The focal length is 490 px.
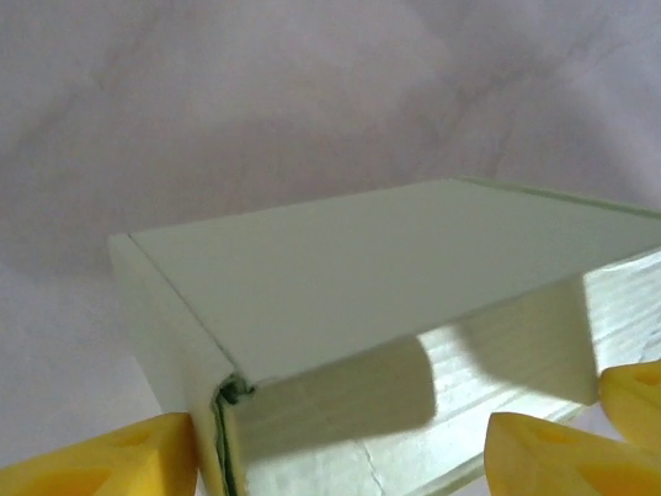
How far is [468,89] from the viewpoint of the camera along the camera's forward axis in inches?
10.21

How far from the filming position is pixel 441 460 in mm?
101

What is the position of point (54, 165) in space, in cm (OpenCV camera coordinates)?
(-9.9, -3.0, 17.5)

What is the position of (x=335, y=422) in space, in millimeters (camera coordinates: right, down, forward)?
(1, 31, 85)

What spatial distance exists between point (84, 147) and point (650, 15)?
0.38 m

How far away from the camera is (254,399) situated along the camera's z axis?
0.250 ft

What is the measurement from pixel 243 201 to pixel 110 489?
5.67 inches

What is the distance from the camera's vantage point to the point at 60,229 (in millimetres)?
171

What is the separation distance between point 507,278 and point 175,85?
6.08 inches

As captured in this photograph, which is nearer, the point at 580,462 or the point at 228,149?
the point at 580,462

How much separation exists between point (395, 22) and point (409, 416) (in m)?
0.22

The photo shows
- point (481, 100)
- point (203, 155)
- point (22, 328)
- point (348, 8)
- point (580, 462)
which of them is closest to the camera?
point (580, 462)

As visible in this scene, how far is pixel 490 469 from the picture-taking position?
0.09 m

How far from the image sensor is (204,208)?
0.19m

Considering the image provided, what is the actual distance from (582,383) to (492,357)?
0.119ft

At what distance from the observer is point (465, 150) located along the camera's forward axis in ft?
0.82

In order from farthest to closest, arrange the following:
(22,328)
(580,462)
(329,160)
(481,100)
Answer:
(481,100) → (329,160) → (22,328) → (580,462)

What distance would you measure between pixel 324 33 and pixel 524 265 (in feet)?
0.54

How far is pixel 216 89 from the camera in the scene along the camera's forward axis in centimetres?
20.4

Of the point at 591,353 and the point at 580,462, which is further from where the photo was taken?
the point at 591,353

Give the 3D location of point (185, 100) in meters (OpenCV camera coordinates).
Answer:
(-0.059, -0.060, 0.198)

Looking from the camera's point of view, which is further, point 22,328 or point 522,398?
point 22,328

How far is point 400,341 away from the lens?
0.291 ft
